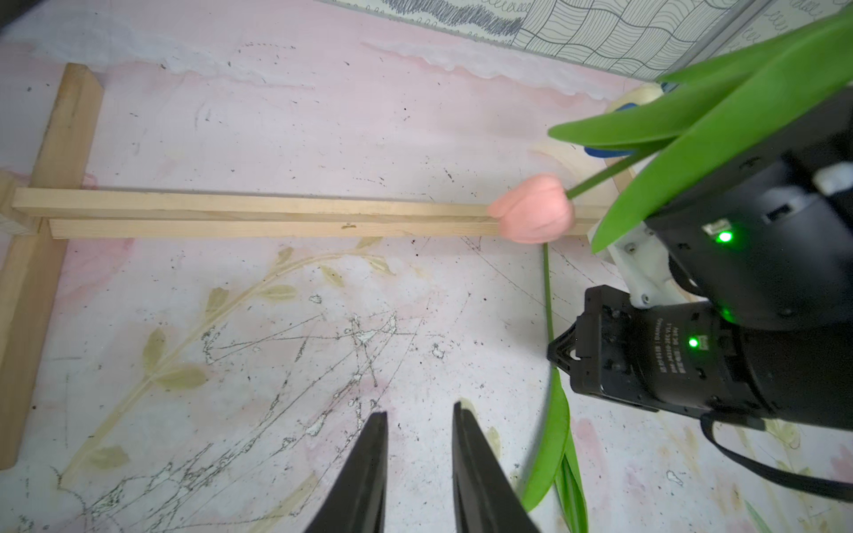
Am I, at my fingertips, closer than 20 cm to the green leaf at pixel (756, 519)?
No

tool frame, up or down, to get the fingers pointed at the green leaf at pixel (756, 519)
Down

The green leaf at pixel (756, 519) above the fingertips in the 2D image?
No

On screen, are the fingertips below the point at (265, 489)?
No

